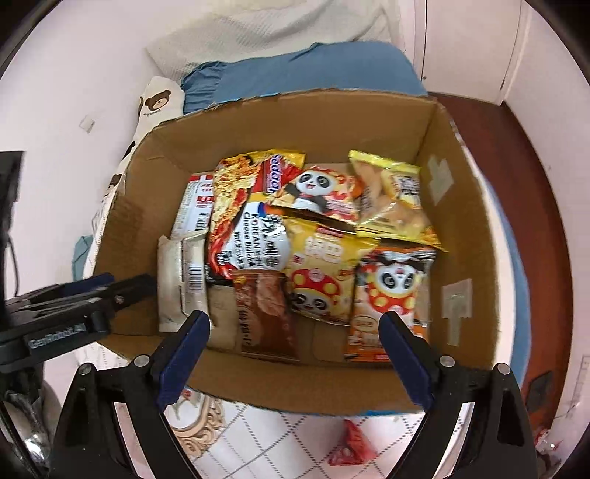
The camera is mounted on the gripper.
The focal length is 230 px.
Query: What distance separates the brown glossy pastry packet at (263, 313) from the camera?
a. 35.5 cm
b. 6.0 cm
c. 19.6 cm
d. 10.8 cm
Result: c. 19.6 cm
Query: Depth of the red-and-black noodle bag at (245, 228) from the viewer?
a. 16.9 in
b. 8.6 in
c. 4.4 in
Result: b. 8.6 in
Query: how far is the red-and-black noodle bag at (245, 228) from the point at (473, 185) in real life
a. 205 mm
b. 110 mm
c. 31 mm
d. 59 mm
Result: a. 205 mm
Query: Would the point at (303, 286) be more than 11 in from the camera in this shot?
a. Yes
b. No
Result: b. No
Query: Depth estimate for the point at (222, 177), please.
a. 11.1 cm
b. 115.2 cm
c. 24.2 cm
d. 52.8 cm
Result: c. 24.2 cm
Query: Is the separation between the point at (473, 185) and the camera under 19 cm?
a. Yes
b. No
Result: a. Yes
